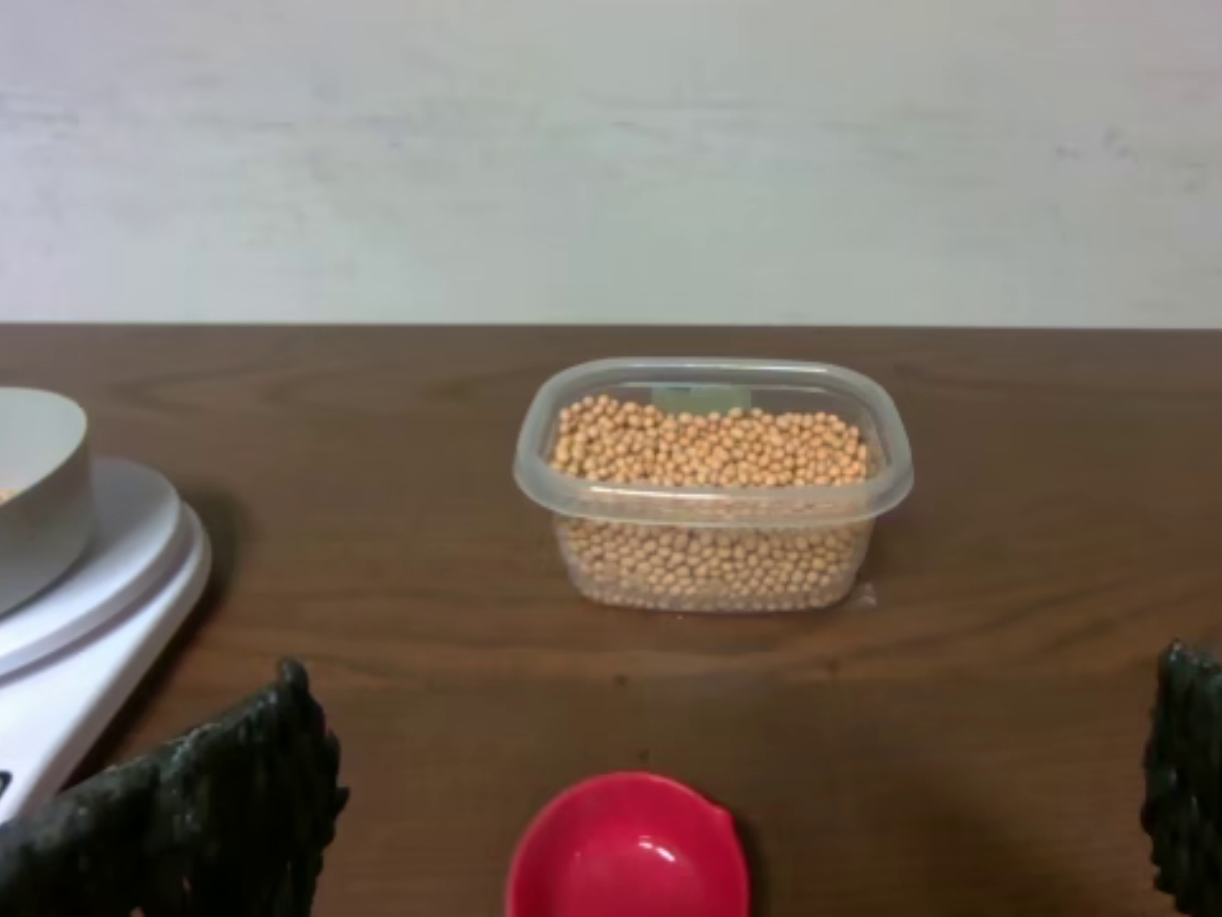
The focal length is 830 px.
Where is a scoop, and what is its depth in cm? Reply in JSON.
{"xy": [625, 852], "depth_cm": 23.9}
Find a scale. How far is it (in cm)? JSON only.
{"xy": [26, 683], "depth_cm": 27.3}
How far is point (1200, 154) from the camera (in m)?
0.566
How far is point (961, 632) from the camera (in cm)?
34.4
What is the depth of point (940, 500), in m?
0.427
